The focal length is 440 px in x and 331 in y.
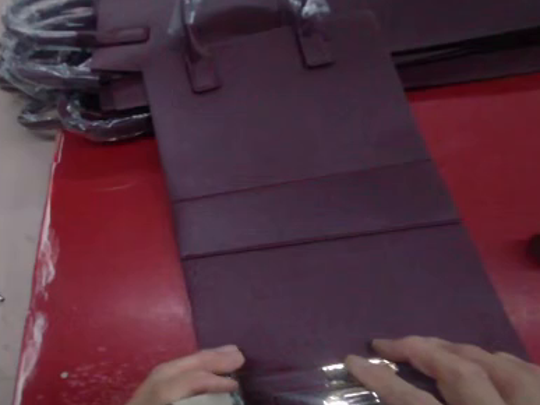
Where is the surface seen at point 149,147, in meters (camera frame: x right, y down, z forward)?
(-0.107, -0.067, 0.390)

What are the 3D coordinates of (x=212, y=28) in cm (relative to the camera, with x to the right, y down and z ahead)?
(-5.3, -19.9, 40.1)

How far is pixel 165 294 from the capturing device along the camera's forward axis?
320mm

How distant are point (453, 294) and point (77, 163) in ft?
1.05

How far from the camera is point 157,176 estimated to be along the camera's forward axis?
0.37 m

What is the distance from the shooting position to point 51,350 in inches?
11.90

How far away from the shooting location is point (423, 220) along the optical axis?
0.34 metres

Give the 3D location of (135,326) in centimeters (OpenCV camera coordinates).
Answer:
(-9.8, 12.3, 30.8)

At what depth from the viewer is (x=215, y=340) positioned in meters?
0.30

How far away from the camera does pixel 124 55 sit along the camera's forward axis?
367 millimetres

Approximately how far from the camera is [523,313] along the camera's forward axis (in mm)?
310

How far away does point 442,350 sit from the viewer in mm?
269

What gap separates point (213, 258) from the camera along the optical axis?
1.075ft
